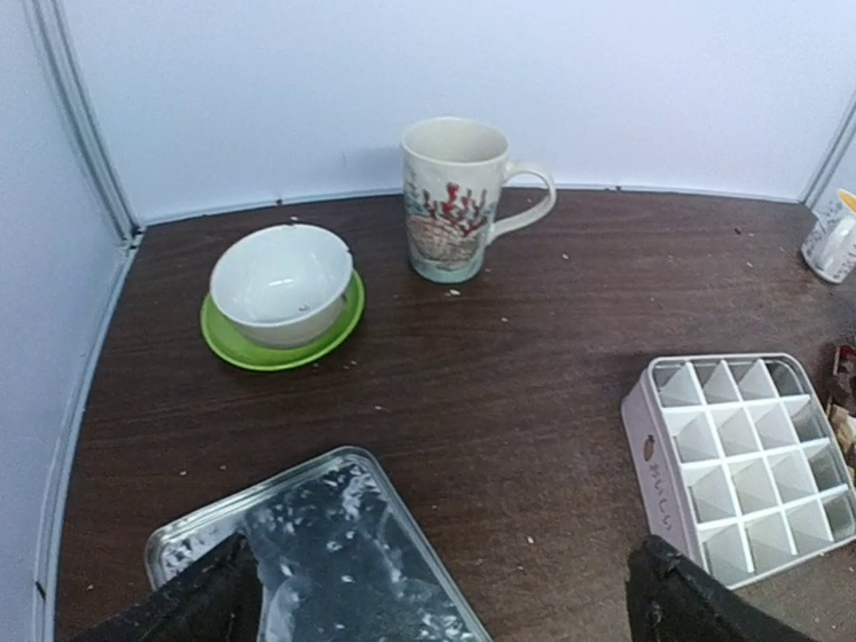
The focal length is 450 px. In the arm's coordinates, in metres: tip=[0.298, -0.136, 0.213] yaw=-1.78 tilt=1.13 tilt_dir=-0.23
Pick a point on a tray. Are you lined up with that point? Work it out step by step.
Tray: at (352, 571)
Going straight down, the gripper lands at: (423, 624)
Gap right in the picture ~ -0.048 m
Gap up in the picture ~ 0.034 m
Picture right, in the arm's axes = (cos(yaw), sin(yaw)) = (cos(-1.78), sin(-1.78)) = (-0.208, -0.978)
Picture up, in the arm's axes = (-sin(yaw), cos(yaw)) = (0.978, -0.208)
Move = gap right * picture right + gap up * picture up = -0.048 * (-0.208, -0.978) + 0.034 * (0.978, -0.208) = (0.043, 0.040) m
New position = tip + move = (0.298, -0.136) + (0.043, 0.040) = (0.341, -0.096) m
Length of the move = sqrt(0.043**2 + 0.040**2) = 0.059 m
Lined up (within 0.02 m)? 0.059 >= 0.02, so no
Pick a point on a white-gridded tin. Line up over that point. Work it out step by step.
White-gridded tin: at (744, 482)
Going straight down, the gripper lands at: (423, 624)
Gap right in the picture ~ 0.238 m
Gap up in the picture ~ 0.077 m
Picture right, in the arm's axes = (cos(yaw), sin(yaw)) = (cos(-1.78), sin(-1.78)) = (-0.208, -0.978)
Picture up, in the arm's axes = (-sin(yaw), cos(yaw)) = (0.978, -0.208)
Move = gap right * picture right + gap up * picture up = 0.238 * (-0.208, -0.978) + 0.077 * (0.978, -0.208) = (0.026, -0.249) m
New position = tip + move = (0.298, -0.136) + (0.026, -0.249) = (0.324, -0.385) m
Length of the move = sqrt(0.026**2 + (-0.249)**2) = 0.250 m
Lined up already (within 0.02 m)? 0.250 >= 0.02, so no
